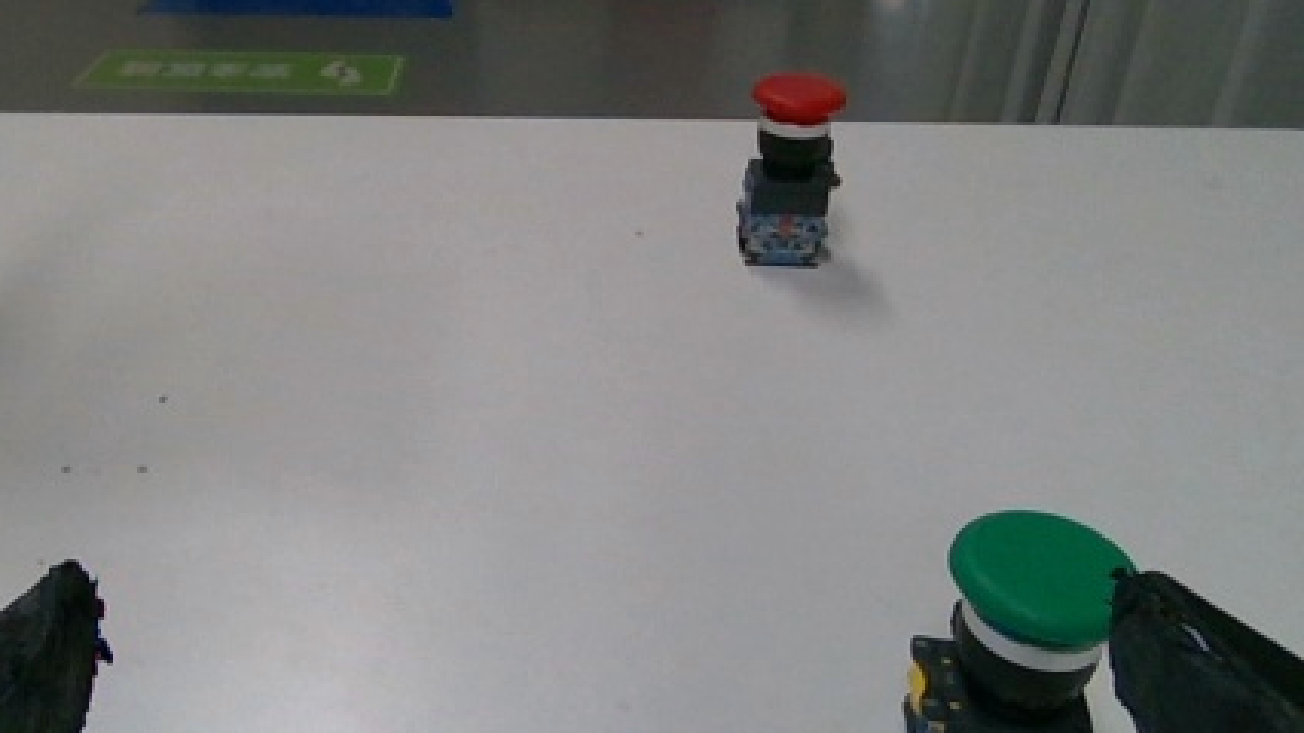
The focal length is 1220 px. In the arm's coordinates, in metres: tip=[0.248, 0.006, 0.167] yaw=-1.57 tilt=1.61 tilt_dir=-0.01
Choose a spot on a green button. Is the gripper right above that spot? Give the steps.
Green button: at (1024, 682)
Spot straight below the gripper: below the picture
Error right in the picture ≈ 0.096 m
Error up in the picture ≈ 0.101 m
Picture right, in the arm's axes = (cos(yaw), sin(yaw)) = (cos(-1.57), sin(-1.57)) = (0.001, -1.000)
Picture up, in the arm's axes = (-sin(yaw), cos(yaw)) = (1.000, 0.001)
Move = error right * picture right + error up * picture up = 0.096 * (0.001, -1.000) + 0.101 * (1.000, 0.001) = (0.101, -0.096) m
Target = tip + move = (0.248, 0.006) + (0.101, -0.096) = (0.349, -0.090) m
Distance to move = sqrt(0.101^2 + (-0.096)^2) = 0.139 m
Lined up (within 0.02 m)? 0.139 >= 0.02, so no
